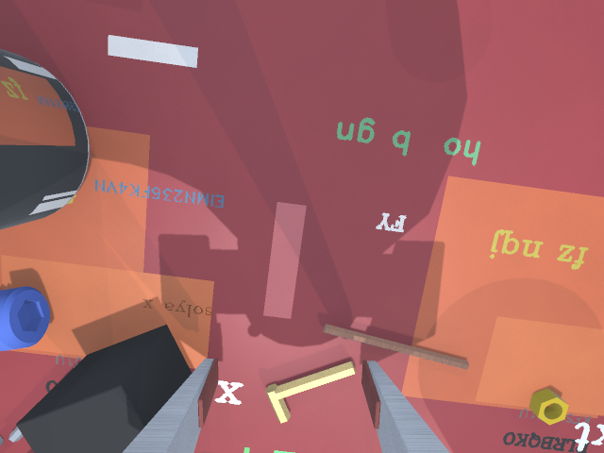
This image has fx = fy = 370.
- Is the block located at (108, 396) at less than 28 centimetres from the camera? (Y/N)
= Y
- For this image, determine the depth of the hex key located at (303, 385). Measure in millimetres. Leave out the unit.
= 167
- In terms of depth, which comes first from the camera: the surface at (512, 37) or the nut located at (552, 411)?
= surface at (512, 37)
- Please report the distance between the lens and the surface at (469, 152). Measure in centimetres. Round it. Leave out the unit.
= 15
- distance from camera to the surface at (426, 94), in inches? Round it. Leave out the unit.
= 6
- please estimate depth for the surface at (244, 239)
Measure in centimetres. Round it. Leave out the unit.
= 16
